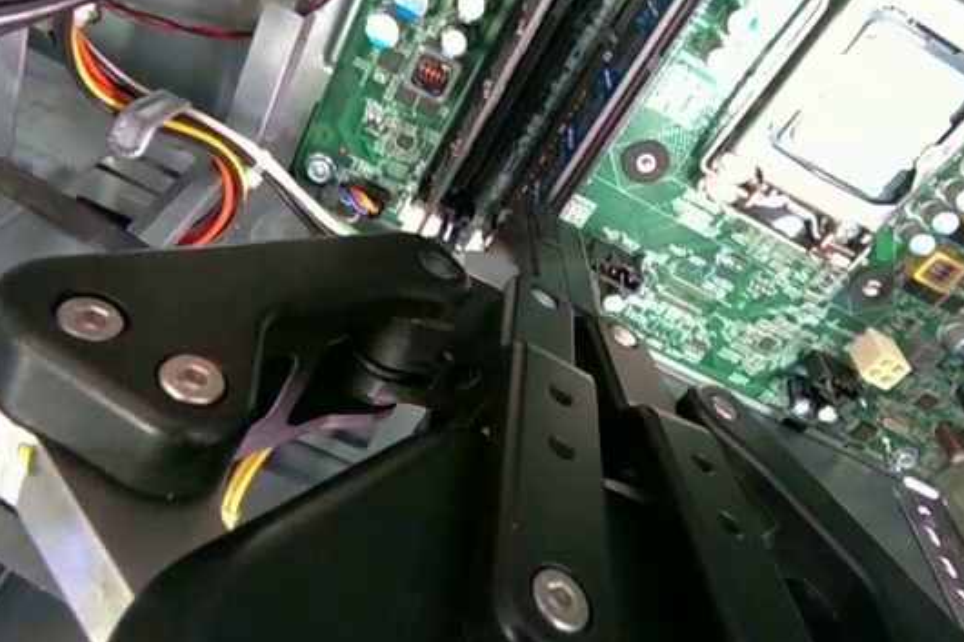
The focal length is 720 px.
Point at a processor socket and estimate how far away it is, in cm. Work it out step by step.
Pixel: (890, 66)
Edges: (773, 42), (960, 148)
Size in pixels = √((960 - 773)² + (148 - 42)²) = 215 px
Physical size ≈ 5.3 cm
Distance = focal length · physical size / size in pixels = 720 · 5.3 / 215 = 17.7 cm
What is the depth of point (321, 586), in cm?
6.3
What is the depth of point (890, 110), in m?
0.17
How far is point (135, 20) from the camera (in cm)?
18.8
